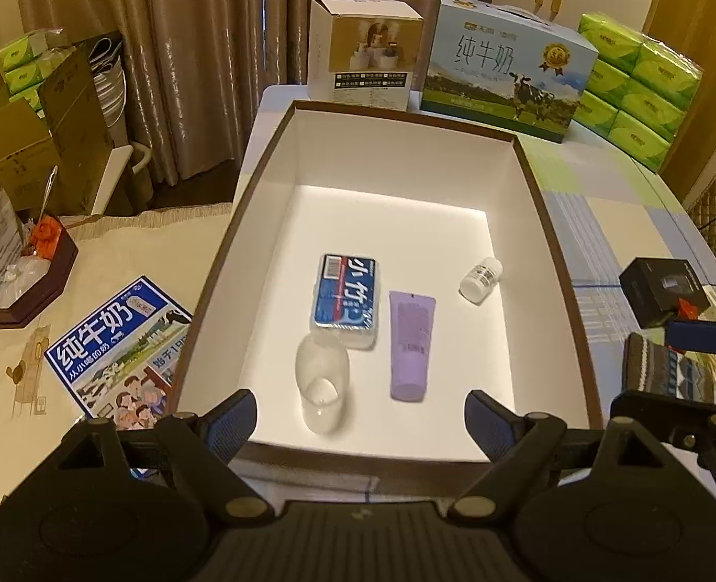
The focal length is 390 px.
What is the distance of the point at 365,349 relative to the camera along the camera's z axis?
1.107 ft

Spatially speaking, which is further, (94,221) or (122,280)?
(94,221)

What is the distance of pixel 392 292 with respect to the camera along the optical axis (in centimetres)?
37.2

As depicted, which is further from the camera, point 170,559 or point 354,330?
point 354,330

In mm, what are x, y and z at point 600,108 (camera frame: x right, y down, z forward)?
(492, -377, 623)

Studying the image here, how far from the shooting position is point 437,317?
0.366 meters

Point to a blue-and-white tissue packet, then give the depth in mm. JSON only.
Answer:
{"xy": [346, 299], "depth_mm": 330}

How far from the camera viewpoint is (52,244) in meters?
0.628

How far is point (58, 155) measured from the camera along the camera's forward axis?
649 mm

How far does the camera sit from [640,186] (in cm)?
57.1

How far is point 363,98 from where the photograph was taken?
0.520m

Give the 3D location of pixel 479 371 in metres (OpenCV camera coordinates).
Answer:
(0.109, 0.072, 0.334)

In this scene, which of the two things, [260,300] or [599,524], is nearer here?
[599,524]

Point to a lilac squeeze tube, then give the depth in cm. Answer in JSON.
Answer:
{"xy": [411, 344], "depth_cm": 31.7}

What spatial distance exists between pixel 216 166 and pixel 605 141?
1.490 m

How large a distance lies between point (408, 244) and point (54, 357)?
527 millimetres

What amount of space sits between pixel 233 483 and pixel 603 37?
846 mm

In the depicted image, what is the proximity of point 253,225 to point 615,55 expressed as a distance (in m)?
0.733

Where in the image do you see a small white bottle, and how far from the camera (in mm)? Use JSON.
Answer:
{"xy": [480, 277], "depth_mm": 367}

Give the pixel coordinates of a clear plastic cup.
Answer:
[322, 382]

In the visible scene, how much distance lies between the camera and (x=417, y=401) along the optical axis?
0.313m
